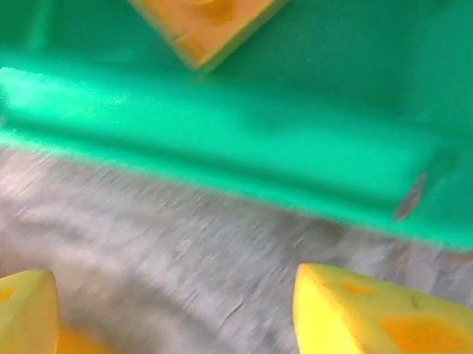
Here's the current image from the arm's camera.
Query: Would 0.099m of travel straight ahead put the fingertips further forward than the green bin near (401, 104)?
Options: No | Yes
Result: Yes
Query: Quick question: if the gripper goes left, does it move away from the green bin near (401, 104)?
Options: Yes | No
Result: Yes
